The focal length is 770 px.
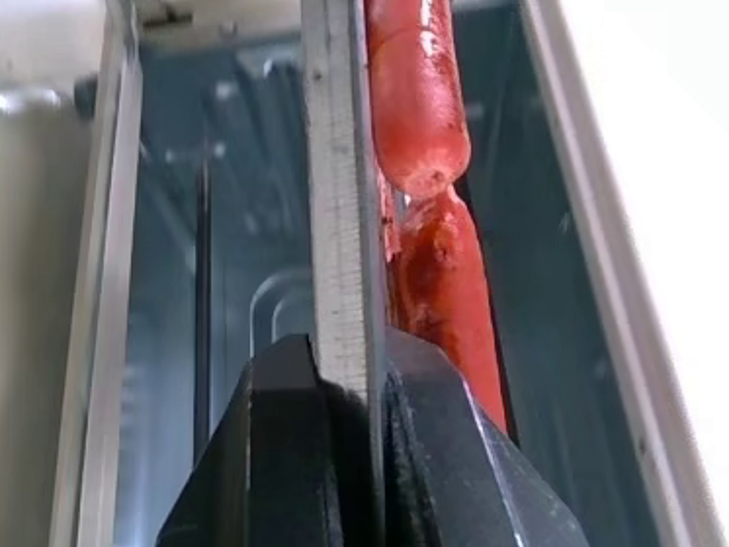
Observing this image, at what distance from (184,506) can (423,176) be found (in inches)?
2.66

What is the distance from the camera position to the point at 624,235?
0.21 m

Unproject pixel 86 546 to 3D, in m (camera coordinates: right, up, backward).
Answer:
(-0.068, -0.067, -0.182)

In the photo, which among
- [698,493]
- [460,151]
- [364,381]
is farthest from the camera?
[698,493]

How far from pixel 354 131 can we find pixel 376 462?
3.4 cm

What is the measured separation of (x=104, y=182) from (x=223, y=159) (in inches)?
5.32

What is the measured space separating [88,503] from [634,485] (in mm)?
139

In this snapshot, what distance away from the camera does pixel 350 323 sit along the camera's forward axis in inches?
2.88

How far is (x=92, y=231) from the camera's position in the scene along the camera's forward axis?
0.22 metres

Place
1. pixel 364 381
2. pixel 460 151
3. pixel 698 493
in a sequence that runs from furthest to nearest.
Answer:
pixel 698 493 > pixel 460 151 > pixel 364 381

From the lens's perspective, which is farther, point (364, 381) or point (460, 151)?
point (460, 151)

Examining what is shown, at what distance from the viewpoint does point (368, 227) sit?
0.250 ft

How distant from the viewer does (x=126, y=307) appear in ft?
0.72

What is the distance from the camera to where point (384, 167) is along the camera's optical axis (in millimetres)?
116

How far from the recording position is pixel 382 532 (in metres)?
0.07

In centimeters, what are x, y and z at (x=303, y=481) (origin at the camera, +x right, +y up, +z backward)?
(-0.5, -1.7, -6.2)

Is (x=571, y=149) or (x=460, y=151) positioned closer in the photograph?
(x=460, y=151)

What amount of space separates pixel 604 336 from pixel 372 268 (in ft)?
0.53

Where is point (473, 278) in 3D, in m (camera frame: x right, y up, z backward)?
(0.017, -0.001, -0.128)

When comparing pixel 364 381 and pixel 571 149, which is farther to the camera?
pixel 571 149

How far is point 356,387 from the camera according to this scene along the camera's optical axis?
2.80 inches

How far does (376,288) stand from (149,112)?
0.28 metres

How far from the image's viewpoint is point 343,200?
0.257 ft
